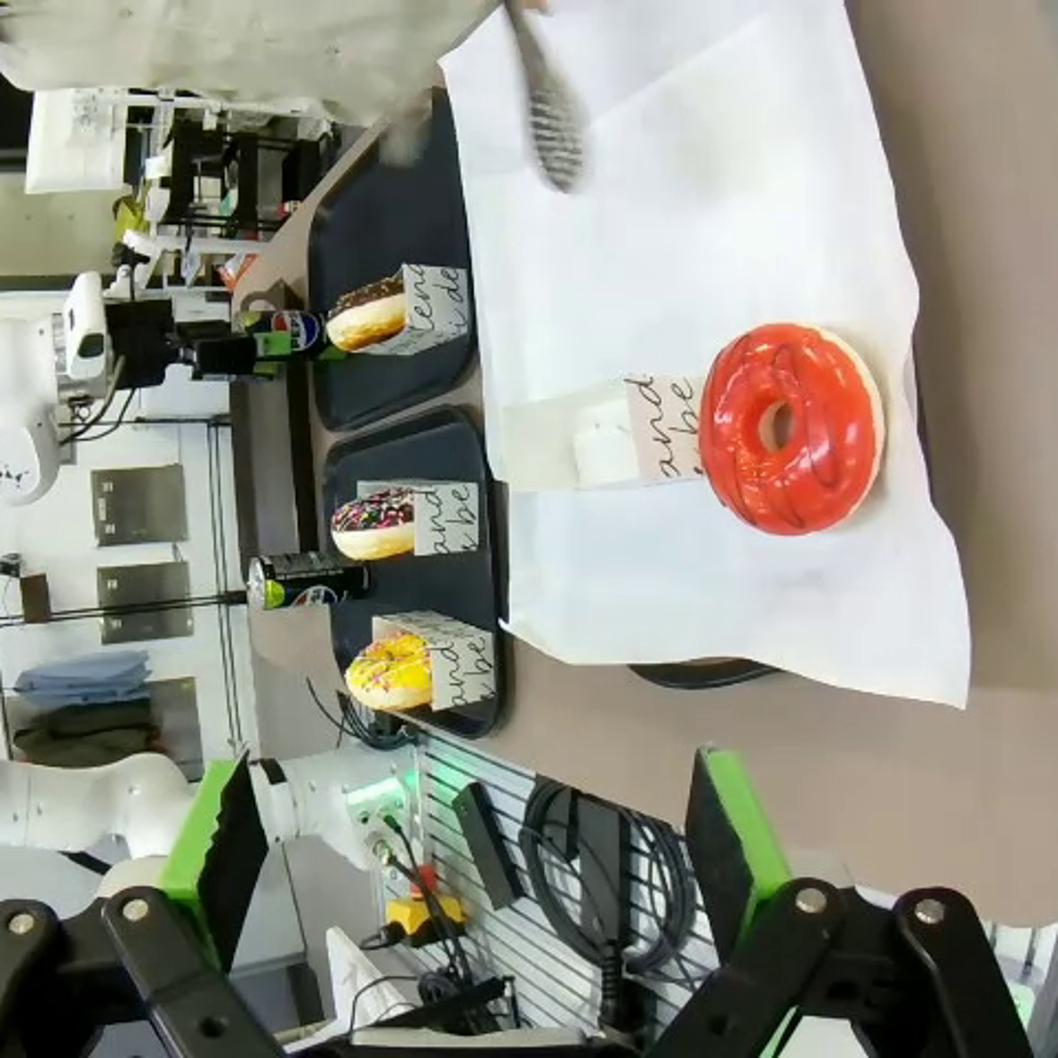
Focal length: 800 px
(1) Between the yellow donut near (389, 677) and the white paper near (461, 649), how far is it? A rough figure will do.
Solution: 0.06 metres
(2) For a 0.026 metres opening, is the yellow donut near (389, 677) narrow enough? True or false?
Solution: False
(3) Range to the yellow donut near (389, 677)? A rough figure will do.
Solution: 0.59 metres
